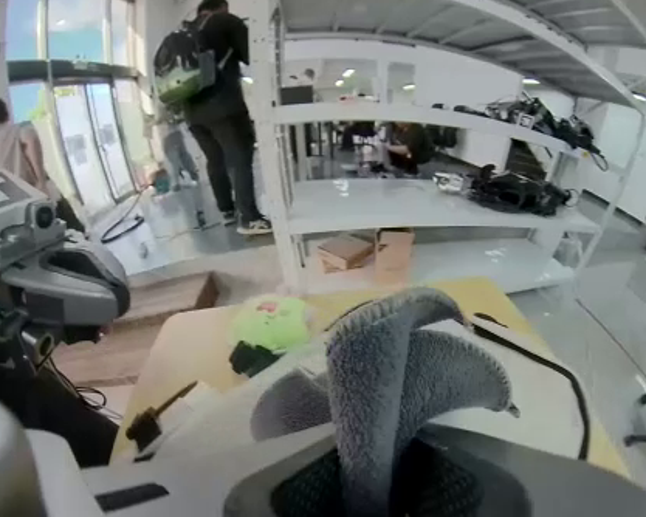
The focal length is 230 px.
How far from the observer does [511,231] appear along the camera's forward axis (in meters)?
1.699

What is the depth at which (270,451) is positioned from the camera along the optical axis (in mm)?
67

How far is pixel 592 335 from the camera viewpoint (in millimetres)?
836

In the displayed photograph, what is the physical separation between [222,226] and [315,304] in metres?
1.856

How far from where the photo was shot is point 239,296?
1.618 m

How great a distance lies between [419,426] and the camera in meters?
0.069

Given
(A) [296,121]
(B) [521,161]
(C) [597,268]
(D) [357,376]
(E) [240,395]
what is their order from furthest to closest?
(B) [521,161] → (C) [597,268] → (A) [296,121] → (E) [240,395] → (D) [357,376]

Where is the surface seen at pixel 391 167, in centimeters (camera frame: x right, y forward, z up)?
(83.7, 295.7, 120.9)

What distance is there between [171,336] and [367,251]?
1.138m

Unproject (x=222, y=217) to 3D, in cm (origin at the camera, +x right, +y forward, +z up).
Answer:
(-90.4, 215.3, 37.9)

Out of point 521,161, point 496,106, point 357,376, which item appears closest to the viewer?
point 357,376

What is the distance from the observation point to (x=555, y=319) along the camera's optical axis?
101.4 cm

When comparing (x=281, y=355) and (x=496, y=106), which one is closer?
(x=281, y=355)

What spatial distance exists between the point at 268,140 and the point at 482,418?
80.4 centimetres

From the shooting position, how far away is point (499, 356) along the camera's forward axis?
0.165 meters

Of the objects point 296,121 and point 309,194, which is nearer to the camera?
point 296,121

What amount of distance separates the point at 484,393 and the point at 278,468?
0.083 metres

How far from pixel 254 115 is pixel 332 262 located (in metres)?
0.853

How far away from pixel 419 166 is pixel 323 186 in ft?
7.831

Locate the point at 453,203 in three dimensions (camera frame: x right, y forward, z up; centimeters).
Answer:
(58.8, 98.9, 28.0)

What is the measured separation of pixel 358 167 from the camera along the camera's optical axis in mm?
3125

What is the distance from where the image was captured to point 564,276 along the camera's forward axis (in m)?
1.141

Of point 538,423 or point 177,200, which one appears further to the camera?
point 177,200
